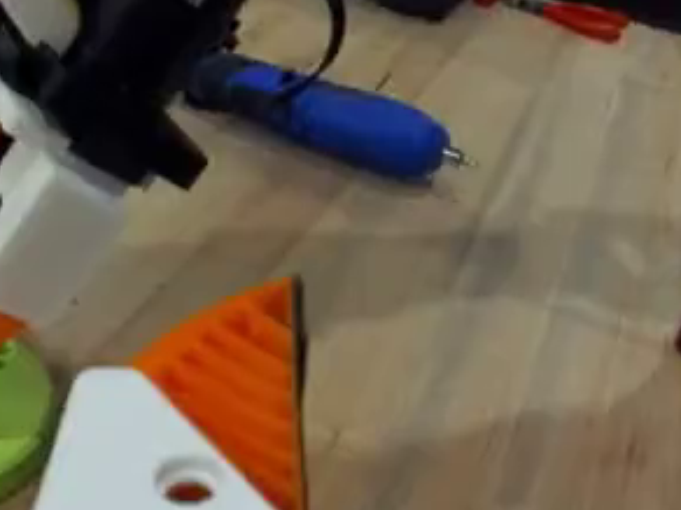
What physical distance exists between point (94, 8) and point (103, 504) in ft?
0.68

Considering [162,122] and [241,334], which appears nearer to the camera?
[241,334]

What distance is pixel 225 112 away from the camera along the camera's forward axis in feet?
2.00

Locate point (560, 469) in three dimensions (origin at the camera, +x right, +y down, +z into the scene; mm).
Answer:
(100, 97, 389)

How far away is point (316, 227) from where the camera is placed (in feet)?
1.68

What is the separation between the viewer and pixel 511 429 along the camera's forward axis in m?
0.40

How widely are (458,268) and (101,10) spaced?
279mm

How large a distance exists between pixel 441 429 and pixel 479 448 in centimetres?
1.9

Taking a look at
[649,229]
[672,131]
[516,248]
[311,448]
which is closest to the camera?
[311,448]

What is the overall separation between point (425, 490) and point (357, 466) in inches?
1.20

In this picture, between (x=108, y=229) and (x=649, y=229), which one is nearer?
(x=108, y=229)

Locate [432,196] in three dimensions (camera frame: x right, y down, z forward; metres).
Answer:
(0.060, -0.038, 0.565)

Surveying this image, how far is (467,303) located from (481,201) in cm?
11.5

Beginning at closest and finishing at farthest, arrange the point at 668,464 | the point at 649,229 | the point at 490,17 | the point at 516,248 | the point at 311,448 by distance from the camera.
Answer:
the point at 311,448 < the point at 668,464 < the point at 516,248 < the point at 649,229 < the point at 490,17

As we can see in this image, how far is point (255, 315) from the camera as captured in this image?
16.7 centimetres

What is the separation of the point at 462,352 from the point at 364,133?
0.18 m

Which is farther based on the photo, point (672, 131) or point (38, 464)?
point (672, 131)

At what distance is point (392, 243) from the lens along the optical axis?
0.51m

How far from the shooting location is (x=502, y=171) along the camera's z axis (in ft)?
2.01

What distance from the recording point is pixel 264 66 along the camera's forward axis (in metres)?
0.60

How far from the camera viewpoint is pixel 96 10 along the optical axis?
286 mm

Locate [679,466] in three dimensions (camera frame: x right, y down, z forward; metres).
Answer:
(0.157, 0.099, 0.402)

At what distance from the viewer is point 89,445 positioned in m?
0.13
